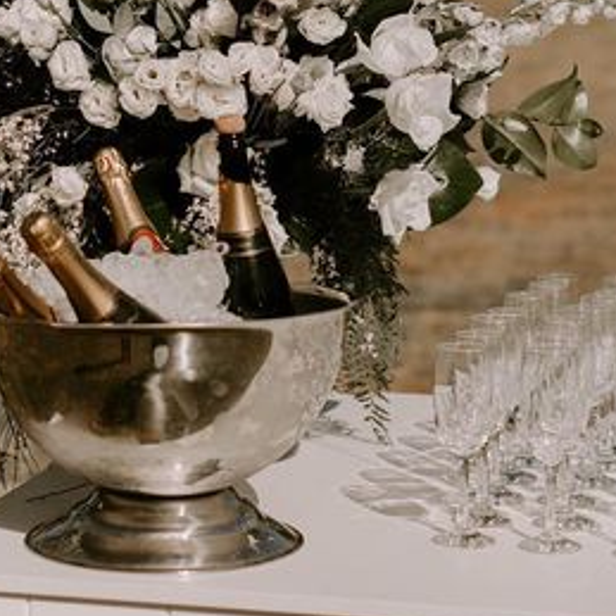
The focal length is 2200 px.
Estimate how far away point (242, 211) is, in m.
2.19
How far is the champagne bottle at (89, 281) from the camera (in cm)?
206.2
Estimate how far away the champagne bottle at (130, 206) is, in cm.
223.8
